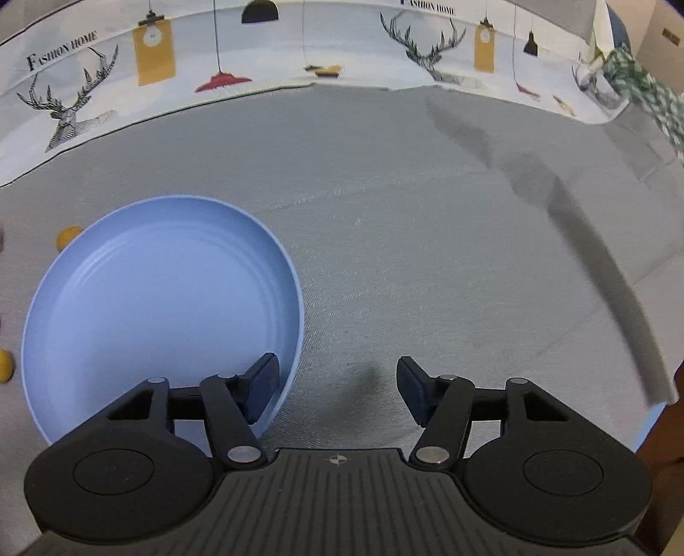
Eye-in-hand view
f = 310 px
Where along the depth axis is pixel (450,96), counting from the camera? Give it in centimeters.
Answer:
It's 39.5 cm away.
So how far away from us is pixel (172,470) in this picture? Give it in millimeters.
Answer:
Maybe 48 mm.
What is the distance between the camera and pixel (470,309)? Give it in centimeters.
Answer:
About 21.5 cm from the camera.
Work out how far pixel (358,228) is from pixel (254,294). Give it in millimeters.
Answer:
About 98 mm apart.
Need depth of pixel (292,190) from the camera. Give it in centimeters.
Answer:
It's roughly 25.9 cm from the lens.
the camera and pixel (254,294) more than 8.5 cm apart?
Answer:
yes
